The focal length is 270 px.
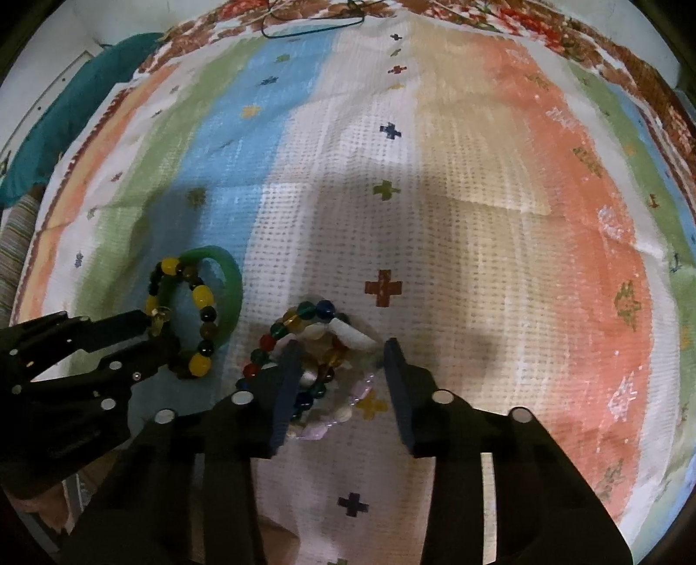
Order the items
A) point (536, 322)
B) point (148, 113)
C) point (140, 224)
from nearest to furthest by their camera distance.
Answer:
point (536, 322) < point (140, 224) < point (148, 113)

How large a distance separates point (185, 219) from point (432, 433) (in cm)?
20.5

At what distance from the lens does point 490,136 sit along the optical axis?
0.537 ft

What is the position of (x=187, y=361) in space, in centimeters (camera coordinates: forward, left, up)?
(13.3, 9.4, -4.6)

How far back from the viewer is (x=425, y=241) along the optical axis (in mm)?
140

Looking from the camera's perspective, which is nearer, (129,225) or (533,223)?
(533,223)

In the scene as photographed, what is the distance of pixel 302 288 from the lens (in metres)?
0.14

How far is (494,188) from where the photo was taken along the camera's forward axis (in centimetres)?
14.7

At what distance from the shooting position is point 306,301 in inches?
5.43

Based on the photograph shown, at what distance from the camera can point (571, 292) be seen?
12.1cm

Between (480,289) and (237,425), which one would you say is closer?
(237,425)

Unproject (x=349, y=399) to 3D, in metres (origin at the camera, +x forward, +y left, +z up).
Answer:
(0.121, -0.001, -0.056)

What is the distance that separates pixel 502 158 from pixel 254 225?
18.0cm

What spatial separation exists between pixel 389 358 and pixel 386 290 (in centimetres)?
3.9

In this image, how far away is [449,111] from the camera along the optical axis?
0.18m

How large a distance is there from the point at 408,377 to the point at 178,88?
47.6 cm

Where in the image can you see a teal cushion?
(65, 130)

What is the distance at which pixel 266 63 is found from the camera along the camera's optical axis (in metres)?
0.24
